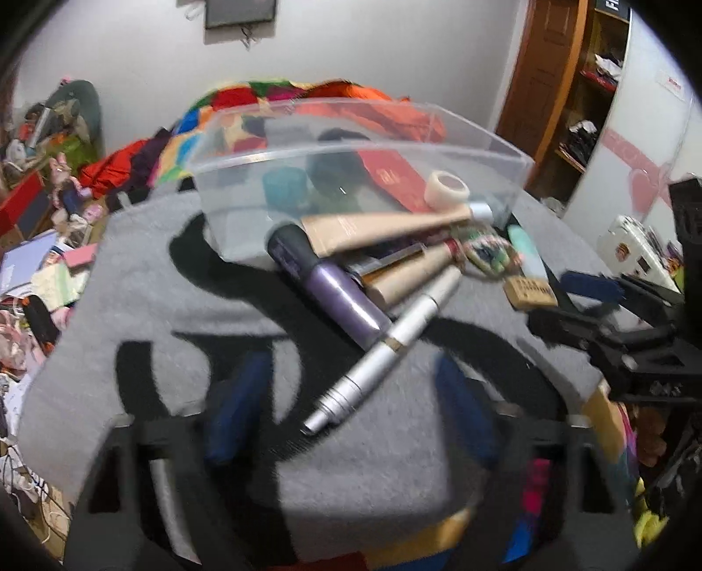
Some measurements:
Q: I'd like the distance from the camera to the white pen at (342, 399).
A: Roughly 0.102m.
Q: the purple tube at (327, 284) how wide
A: Looks like 0.021m.
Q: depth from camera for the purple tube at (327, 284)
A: Maybe 0.135m.
